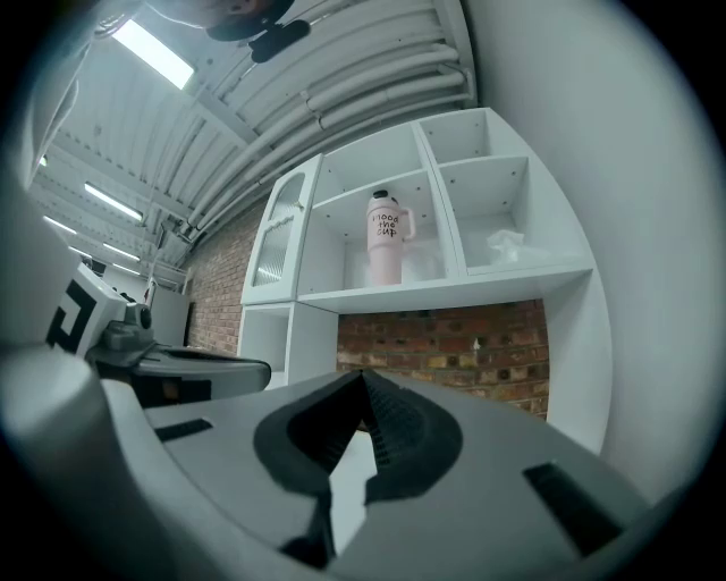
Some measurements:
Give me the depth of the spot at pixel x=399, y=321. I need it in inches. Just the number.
23.9
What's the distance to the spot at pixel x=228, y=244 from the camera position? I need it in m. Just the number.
1.566
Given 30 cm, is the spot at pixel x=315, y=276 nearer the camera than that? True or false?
False.
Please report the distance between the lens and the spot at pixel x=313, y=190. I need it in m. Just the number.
0.555
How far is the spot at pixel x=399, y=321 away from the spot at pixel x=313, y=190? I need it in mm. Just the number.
566
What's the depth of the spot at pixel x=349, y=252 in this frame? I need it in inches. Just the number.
27.8
